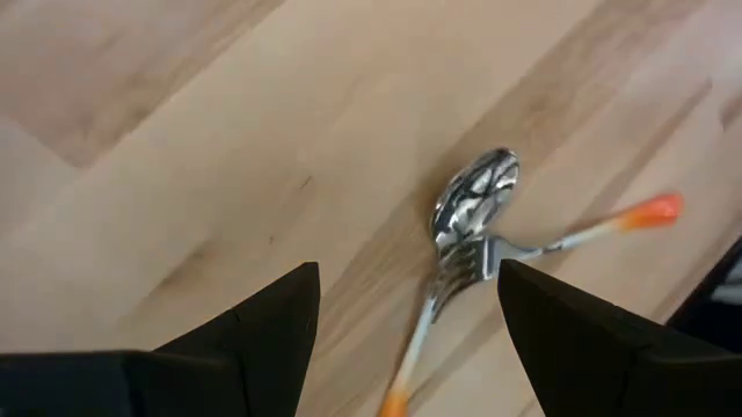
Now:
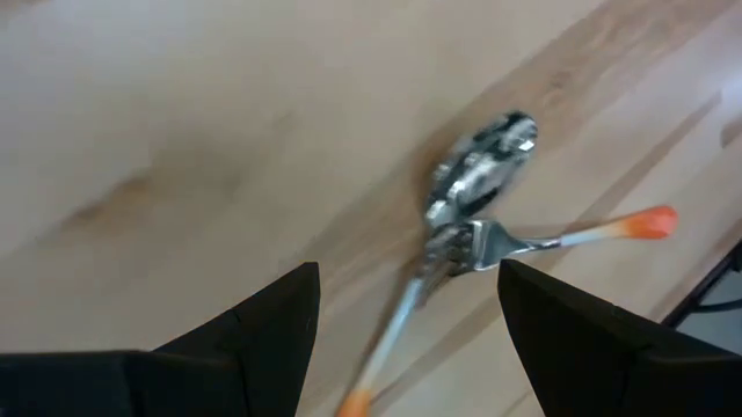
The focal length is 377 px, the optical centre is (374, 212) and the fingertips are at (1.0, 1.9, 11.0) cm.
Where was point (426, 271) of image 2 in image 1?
[440, 286]
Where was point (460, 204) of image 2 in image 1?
[459, 231]
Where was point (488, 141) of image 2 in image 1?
[467, 183]
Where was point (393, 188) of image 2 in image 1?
[401, 220]
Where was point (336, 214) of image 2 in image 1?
[358, 250]
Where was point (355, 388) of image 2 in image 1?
[391, 391]
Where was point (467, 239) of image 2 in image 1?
[473, 253]
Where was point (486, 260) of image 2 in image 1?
[490, 268]
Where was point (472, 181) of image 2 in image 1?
[467, 209]
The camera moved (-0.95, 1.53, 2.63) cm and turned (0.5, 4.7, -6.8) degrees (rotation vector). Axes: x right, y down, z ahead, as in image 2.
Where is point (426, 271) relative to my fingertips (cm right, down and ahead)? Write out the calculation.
Match in image 1: (440, 286)
Lens distortion: small
Without the rotation = (440, 286) rotated by (-0.5, -4.7, 6.8) degrees = (399, 294)
Shift in x = 399 - 426 = -27 px
Pixels from centre = 399 - 374 = 25 px
Depth = (focal length * move right - pixels from centre * move ahead) / shift = (377 * (-0.95) - 25 * 2.63) / (-27) = (-358.15 - 65.75) / (-27) = -423.9 / (-27) = 15.7 cm
Right of the camera = (x - centre x) * depth / focal length = (426 - 374) * 15.7 / 377 = 2.2 cm
Down from the camera = (y - centre y) * depth / focal length = (271 - 212) * 15.7 / 377 = 2.5 cm
Offset = (right, down, depth) - fingertips = (2.2, 2.5, 15.7) - (1.0, 1.9, 11.0) = (1.2, 0.6, 4.7) cm
Between the fingers? no
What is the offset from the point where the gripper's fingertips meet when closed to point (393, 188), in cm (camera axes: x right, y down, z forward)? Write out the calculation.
Match in image 1: (401, 220)
Lens distortion: small
Without the rotation = (401, 220) rotated by (-0.5, -4.7, 6.8) degrees = (369, 225)
Shift in y = 225 - 188 = 37 px
Pixels from centre = 225 - 212 = 13 px
Depth = (focal length * move down - pixels from centre * move ahead) / shift = (377 * 1.53 - 13 * 2.63) / 37 = (576.81 - 34.19) / 37 = 542.62 / 37 = 14.7 cm
Right of the camera = (x - centre x) * depth / focal length = (393 - 374) * 14.7 / 377 = 0.7 cm
Down from the camera = (y - centre y) * depth / focal length = (188 - 212) * 14.7 / 377 = -0.9 cm
Offset = (right, down, depth) - fingertips = (0.7, -0.9, 14.7) - (1.0, 1.9, 11.0) = (-0.3, -2.8, 3.7) cm
Between the fingers? no
